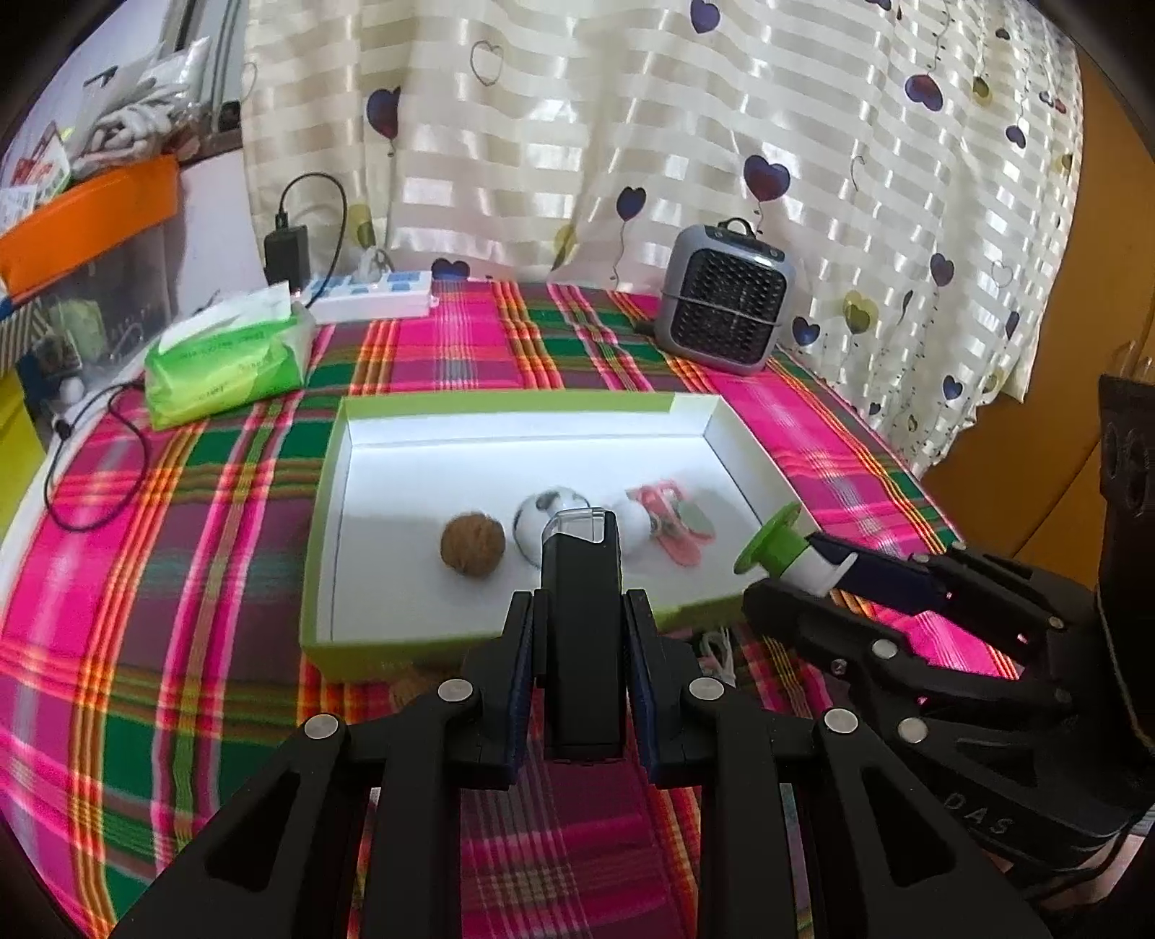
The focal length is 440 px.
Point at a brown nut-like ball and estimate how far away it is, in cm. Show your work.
Location: (471, 539)
Opposite edges: (444, 529), (500, 558)
Apparent size = √((500 - 444)² + (558 - 529)²) = 63 px
True size ≈ 2.8 cm
Distance from the camera = focal length × true size / apparent size = 440 × 2.8 / 63 = 19.6 cm
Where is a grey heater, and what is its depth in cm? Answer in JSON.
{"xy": [728, 282], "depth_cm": 34.8}
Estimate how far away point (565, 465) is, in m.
0.26
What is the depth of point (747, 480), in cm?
26.8
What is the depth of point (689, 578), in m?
0.22
